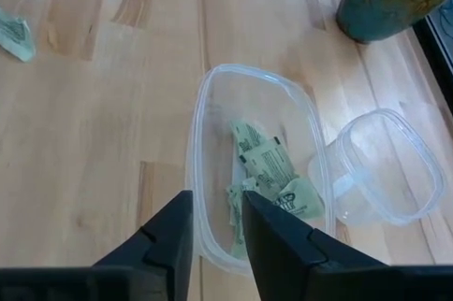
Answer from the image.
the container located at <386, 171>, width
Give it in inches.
Around 3 in across.
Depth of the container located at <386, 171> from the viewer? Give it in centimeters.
Approximately 30 cm.
